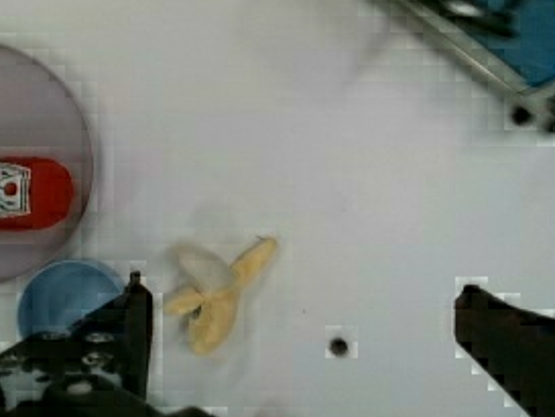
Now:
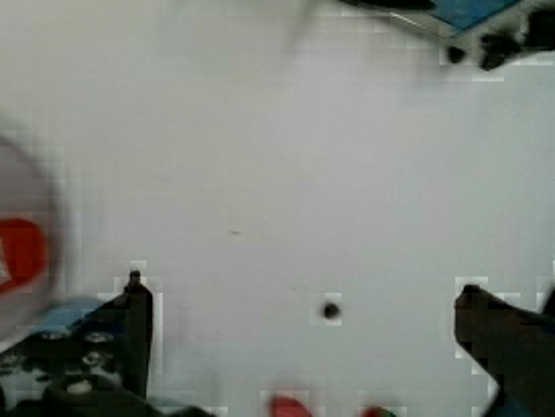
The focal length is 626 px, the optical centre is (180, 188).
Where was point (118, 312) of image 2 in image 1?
on the gripper
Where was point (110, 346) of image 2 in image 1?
on the gripper
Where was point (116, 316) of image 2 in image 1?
on the gripper
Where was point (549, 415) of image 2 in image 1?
on the gripper
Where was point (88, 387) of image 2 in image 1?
on the gripper
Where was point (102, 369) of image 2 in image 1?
on the gripper
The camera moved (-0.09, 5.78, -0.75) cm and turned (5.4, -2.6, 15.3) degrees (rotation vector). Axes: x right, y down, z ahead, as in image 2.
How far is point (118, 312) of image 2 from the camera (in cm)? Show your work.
Same point in image 1: it moves with the camera, so can't triangulate
Estimated depth ≈ 13.4 cm
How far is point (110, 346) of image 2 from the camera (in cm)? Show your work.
Same point in image 1: it moves with the camera, so can't triangulate
Estimated depth ≈ 11.9 cm
